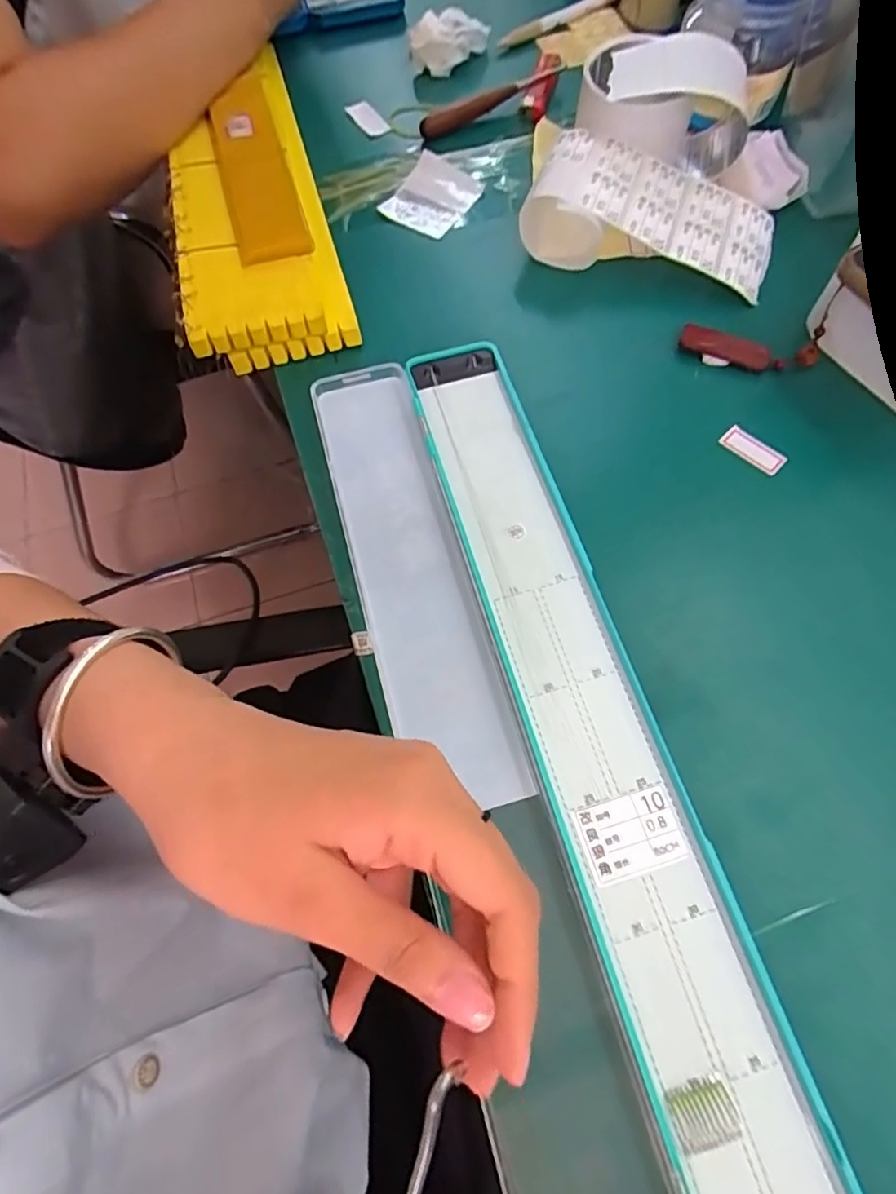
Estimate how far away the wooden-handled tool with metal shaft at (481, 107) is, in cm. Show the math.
Edge pixels: (418, 128), (559, 72)
Actual size ≈ 12.0 cm
Apparent size = √((559 − 418)² + (128 − 72)²) = 152 px
Focal length ≈ 590 px
Distance from the camera = focal length × actual size ÷ apparent size = 590 × 12.0 ÷ 152 = 46.6 cm
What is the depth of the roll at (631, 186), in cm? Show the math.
Edge pixels: (701, 32), (701, 274)
Actual size ≈ 15.8 cm
Apparent size = 274 − 32 = 242 px
Distance from the camera = focal length × actual size ÷ apparent size = 590 × 15.8 ÷ 242 = 38.5 cm
